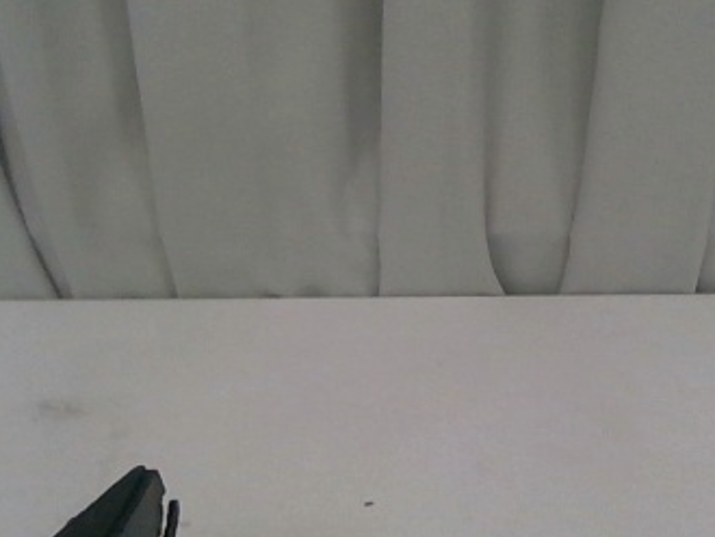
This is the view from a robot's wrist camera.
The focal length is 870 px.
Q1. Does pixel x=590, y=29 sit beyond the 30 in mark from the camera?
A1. No.

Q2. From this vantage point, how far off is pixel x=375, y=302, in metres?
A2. 0.595 m.

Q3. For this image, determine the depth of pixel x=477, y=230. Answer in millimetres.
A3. 540 mm.

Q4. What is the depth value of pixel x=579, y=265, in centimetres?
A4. 55.5 cm.

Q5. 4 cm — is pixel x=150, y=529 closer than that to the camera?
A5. No.

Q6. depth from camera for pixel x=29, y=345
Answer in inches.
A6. 22.6 in.

